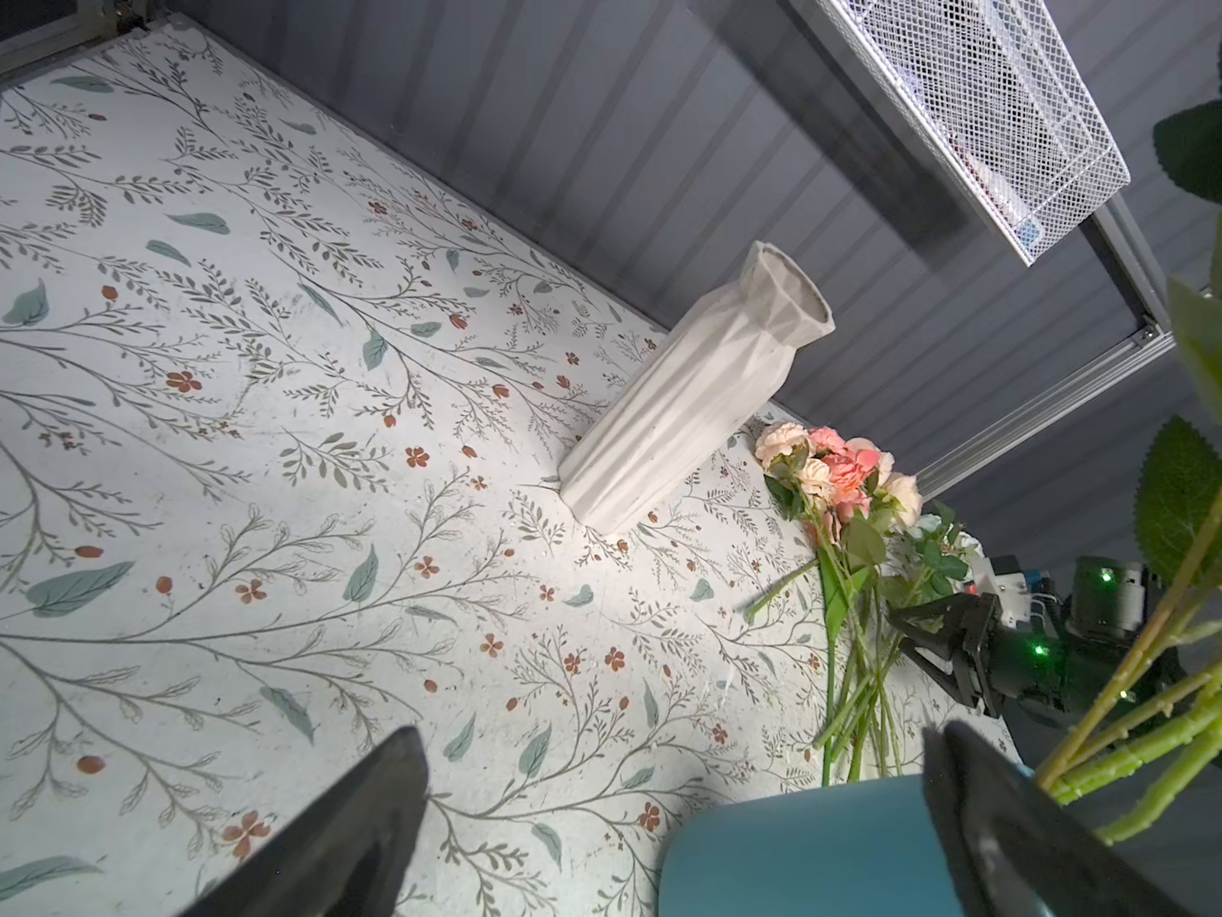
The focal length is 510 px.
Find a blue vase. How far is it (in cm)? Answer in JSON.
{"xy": [828, 851], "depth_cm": 24.1}
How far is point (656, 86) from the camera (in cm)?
53.9
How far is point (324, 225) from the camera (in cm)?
42.3
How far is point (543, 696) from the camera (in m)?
0.332
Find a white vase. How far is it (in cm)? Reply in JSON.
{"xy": [716, 371], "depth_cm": 32.7}
